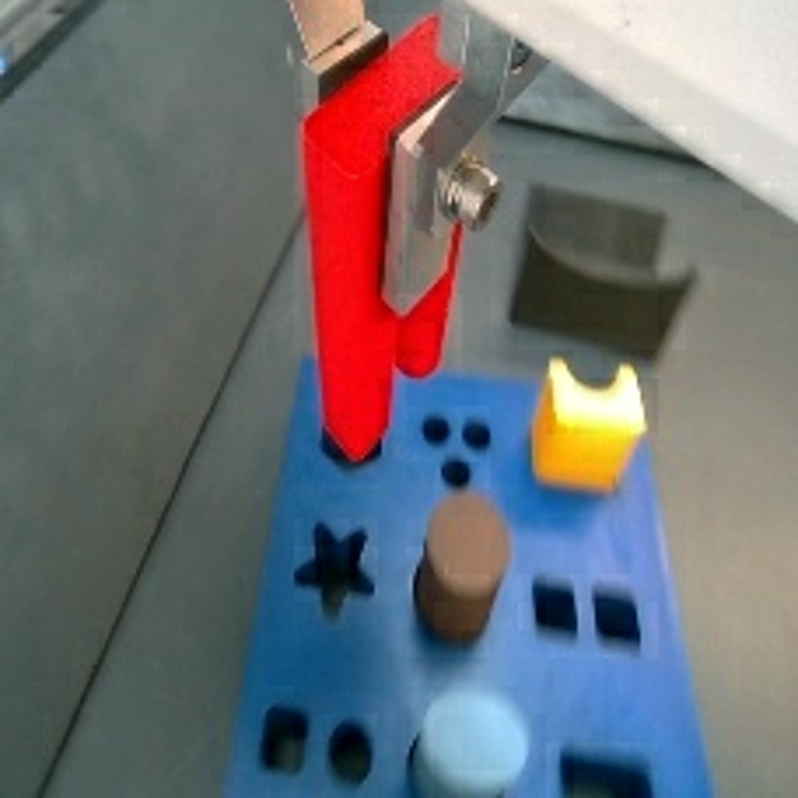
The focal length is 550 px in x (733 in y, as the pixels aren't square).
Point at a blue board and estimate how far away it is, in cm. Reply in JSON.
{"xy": [586, 638], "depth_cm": 29.0}
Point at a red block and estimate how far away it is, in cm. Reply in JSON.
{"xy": [362, 337], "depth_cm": 15.6}
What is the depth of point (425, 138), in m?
0.110
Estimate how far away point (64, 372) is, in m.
0.351
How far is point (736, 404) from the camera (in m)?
0.420
